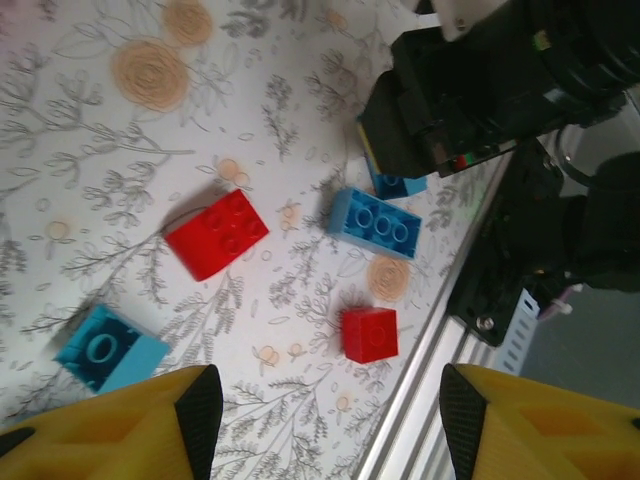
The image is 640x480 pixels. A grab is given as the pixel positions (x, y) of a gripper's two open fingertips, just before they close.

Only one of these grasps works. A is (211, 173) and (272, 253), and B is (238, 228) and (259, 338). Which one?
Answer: A

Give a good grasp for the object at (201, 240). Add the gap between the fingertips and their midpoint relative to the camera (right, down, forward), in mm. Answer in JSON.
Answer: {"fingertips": [[186, 196], [243, 271]], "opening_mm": 54, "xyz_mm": [-62, -3, 224]}

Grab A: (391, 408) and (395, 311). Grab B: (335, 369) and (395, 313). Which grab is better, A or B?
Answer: B

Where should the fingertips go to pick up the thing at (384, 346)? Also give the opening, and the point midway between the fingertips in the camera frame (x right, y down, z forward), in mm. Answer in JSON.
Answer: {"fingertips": [[364, 281], [366, 381]], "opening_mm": 70, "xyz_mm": [30, 64, 274]}

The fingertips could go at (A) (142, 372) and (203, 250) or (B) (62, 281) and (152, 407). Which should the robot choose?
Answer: B

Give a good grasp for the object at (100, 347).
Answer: [[76, 399], [150, 304]]

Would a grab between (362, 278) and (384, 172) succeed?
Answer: No

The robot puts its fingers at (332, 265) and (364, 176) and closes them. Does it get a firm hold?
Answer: Yes

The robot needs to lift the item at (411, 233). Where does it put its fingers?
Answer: [[336, 175], [399, 270]]

